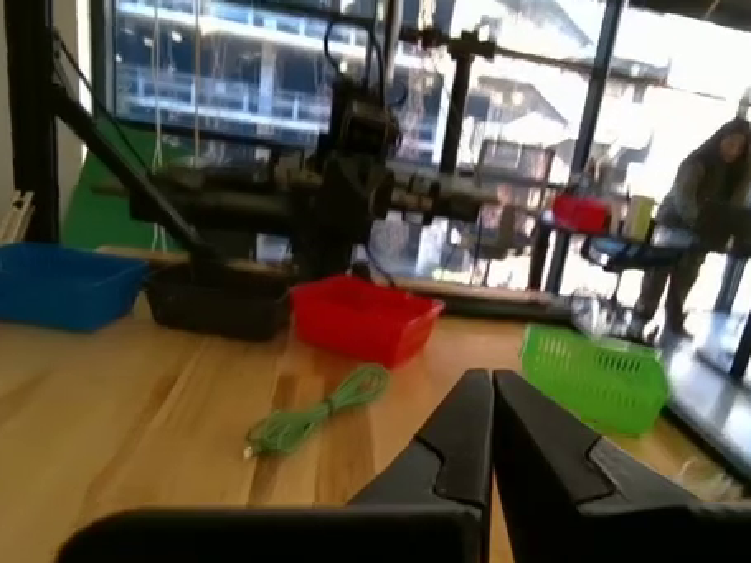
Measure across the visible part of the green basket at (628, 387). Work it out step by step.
Actual size ≈ 14.2 cm
Opposite edges: (521, 367), (666, 398)
Apparent size = sqrt((666 - 521)^2 + (398 - 367)^2) = 148 px
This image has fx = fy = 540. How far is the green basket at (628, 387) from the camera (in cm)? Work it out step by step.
Distance = focal length * actual size / apparent size = 540 * 14.2 / 148 = 51.8 cm
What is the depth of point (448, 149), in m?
1.593
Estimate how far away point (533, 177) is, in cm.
367.8
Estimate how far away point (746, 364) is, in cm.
320.3
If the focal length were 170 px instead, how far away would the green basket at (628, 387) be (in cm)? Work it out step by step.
Distance = focal length * actual size / apparent size = 170 * 14.2 / 148 = 16.3 cm
